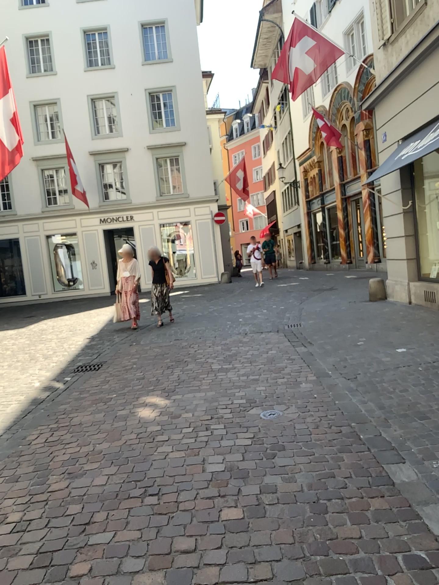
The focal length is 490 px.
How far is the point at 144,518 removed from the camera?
248 cm

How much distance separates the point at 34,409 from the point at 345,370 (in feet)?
10.2

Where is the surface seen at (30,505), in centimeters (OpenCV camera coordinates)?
(-109, 122, 281)

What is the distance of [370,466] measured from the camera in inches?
114

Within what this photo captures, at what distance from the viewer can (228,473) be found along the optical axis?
2.92 m

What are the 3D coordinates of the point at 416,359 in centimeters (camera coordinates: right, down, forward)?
(198, 69, 496)

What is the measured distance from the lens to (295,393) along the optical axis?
4.39 m

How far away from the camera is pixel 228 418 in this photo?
3.88 m

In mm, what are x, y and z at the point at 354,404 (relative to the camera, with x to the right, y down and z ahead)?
(1080, 916, 3961)

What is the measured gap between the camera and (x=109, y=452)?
340 cm

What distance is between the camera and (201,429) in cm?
368

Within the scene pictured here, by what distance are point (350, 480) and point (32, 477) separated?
199 centimetres

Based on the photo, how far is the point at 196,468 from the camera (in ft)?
9.90

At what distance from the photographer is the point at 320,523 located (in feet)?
7.63

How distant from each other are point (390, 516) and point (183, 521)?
1.00 meters
